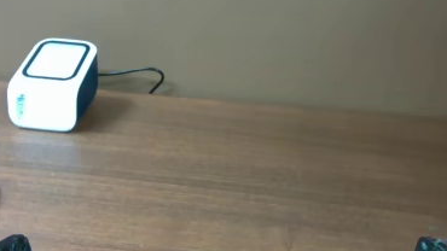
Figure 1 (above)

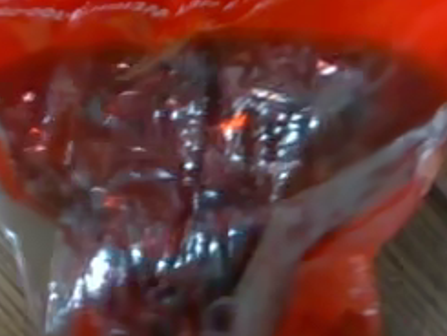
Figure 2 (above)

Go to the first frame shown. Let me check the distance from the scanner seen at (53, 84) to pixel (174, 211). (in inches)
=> 9
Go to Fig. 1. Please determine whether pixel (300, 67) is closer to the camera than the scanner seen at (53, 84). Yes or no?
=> no
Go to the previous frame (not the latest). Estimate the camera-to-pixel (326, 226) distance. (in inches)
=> 15
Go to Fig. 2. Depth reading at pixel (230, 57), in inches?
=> 3
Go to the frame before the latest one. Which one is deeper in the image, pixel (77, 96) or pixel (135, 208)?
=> pixel (77, 96)
